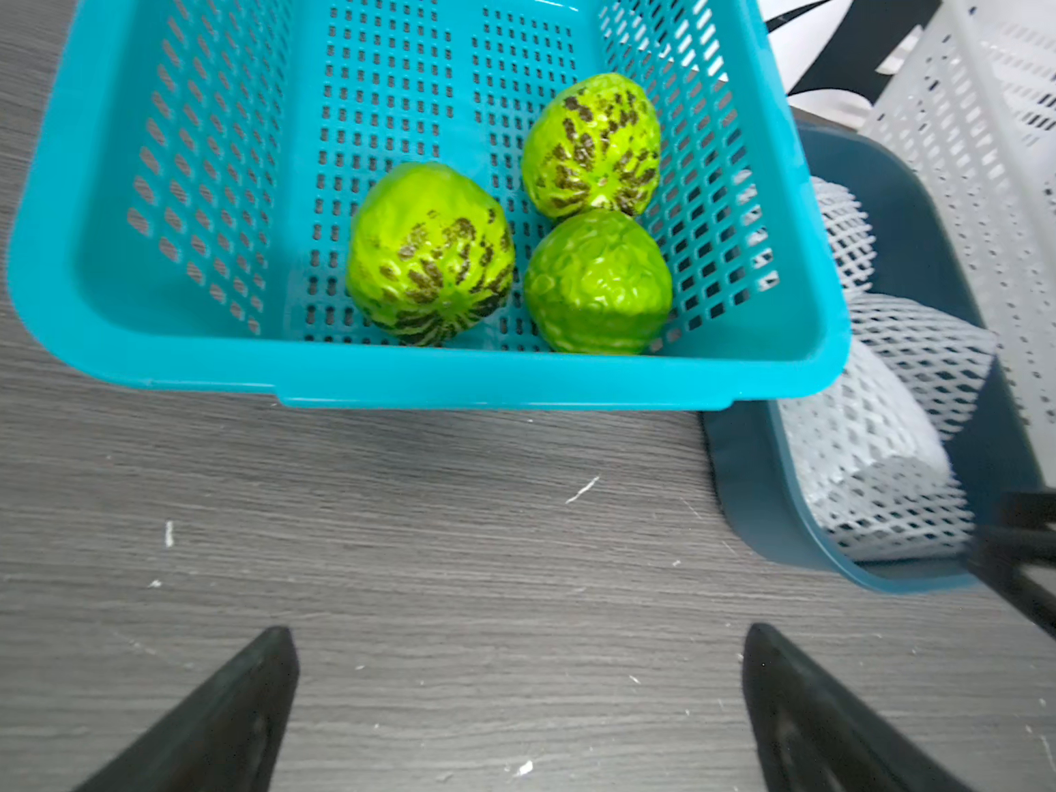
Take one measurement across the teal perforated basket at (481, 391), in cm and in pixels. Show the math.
Actual size ≈ 26.2 cm
Edge pixels: (19, 205), (815, 205)
Size in the image = 815 - 19 = 796 px
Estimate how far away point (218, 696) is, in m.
0.074
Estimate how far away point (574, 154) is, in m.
0.224
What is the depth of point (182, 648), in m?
0.178
